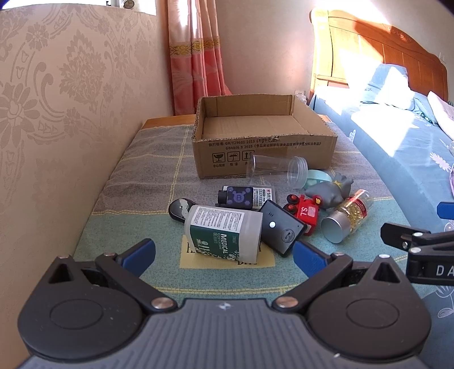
> Sliding the red toy at column 305, row 213 away from the white medical bottle at column 224, row 233? Push it right or left, as the camera sees it?
Right
> To move the view from the white medical bottle at column 224, row 233 over to the red toy at column 305, row 213, should the camera pan left or right?
Right
> Bucketing x into two bins where bin 0 is the right half, which does the part of the mint round case at column 319, row 176 fall in, column 1 or column 0?
Column 0
> Is less or more of the mint round case at column 319, row 176 found on the photo's left half than on its right half?
Less
